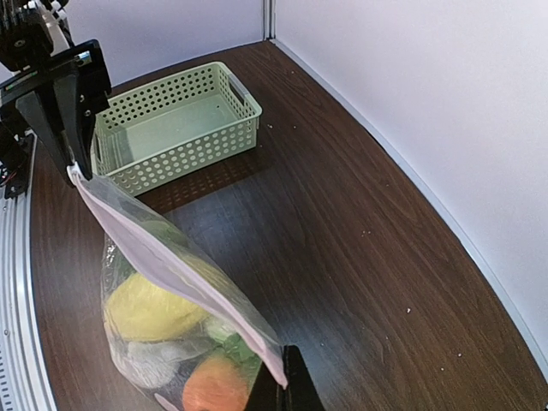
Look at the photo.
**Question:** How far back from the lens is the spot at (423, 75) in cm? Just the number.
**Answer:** 42

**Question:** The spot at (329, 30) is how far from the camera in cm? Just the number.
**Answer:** 57

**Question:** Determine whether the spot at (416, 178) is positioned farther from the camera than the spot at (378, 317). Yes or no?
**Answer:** yes

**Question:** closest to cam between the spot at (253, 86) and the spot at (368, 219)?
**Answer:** spot at (368, 219)

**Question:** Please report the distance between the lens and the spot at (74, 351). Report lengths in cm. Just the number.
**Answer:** 32

